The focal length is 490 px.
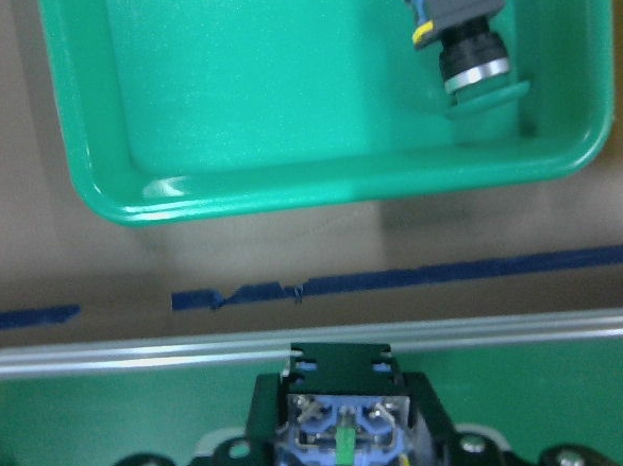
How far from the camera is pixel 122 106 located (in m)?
0.248

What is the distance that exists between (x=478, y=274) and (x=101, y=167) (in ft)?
0.652

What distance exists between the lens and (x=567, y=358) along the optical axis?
0.650ft

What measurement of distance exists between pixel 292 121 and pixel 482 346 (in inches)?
5.40

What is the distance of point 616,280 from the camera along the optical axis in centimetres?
26.2

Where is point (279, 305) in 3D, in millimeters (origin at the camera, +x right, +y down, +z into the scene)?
(-18, 39, 268)

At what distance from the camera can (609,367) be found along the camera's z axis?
198 mm

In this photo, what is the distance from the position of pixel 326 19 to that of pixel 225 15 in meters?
0.050

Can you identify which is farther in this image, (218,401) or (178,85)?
(178,85)

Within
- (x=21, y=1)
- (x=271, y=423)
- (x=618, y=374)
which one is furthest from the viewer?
(x=21, y=1)

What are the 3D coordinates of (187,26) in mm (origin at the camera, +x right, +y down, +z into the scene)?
(-61, -102, 242)

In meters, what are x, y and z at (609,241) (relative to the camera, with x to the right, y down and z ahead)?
(0.155, 0.004, 0.258)

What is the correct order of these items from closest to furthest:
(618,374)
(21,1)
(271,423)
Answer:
1. (271,423)
2. (618,374)
3. (21,1)

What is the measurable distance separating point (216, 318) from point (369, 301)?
0.084 meters

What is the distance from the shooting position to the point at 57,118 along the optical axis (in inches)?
9.96

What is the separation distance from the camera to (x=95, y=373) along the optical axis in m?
0.200

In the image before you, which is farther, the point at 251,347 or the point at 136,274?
the point at 136,274

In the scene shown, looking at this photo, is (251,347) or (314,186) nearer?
(251,347)

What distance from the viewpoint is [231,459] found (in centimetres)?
10.6

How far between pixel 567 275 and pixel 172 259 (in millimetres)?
209

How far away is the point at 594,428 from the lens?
0.203m

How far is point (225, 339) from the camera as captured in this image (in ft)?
0.712

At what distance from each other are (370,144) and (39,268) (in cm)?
19.0
